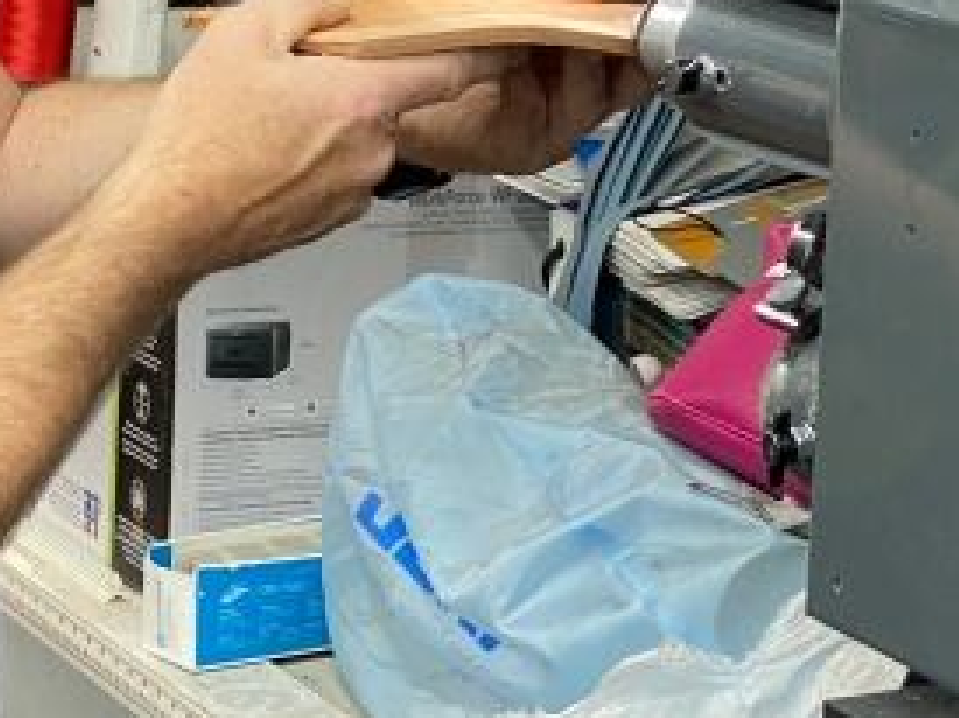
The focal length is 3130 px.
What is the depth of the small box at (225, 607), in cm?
218.2
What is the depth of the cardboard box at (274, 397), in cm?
229.7
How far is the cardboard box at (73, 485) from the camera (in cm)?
240.4
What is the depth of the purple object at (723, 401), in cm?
206.2
